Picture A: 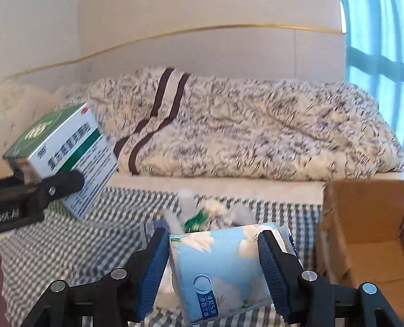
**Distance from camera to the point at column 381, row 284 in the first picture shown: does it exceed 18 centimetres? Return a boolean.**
True

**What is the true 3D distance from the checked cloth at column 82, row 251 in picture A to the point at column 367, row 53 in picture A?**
Approximately 172.9 centimetres.

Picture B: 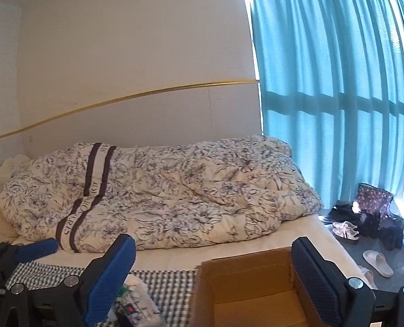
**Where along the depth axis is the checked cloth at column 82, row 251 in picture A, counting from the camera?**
Approximately 41.5 centimetres.

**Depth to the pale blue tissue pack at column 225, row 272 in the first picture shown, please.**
Approximately 10.3 centimetres.

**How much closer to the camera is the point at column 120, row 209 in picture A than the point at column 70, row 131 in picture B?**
89.4 centimetres.

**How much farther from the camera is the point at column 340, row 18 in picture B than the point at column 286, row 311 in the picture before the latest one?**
110.4 centimetres.

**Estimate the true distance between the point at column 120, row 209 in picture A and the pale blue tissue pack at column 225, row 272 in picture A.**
Approximately 51.3 centimetres.

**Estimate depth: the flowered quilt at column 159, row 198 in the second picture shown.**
Approximately 94.3 centimetres.

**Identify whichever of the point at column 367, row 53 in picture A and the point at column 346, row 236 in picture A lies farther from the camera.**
The point at column 367, row 53 in picture A.

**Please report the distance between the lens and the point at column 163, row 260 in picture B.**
Approximately 65.5 centimetres.

